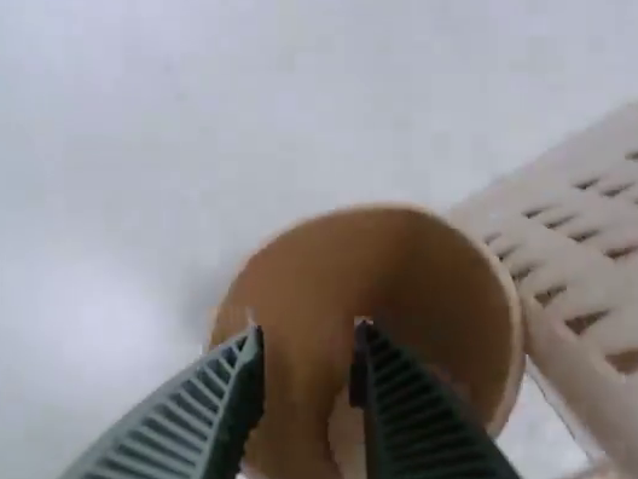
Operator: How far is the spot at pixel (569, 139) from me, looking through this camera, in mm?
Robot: Around 183 millimetres
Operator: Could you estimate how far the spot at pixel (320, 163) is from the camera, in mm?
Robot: Around 182 millimetres
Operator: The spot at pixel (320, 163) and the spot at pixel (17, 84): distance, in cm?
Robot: Around 10.0 centimetres
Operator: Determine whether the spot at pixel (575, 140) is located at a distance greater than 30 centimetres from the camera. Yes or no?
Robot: No
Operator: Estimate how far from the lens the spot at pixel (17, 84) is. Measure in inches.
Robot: Around 6.7 inches
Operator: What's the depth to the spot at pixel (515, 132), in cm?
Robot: Around 18.1 centimetres
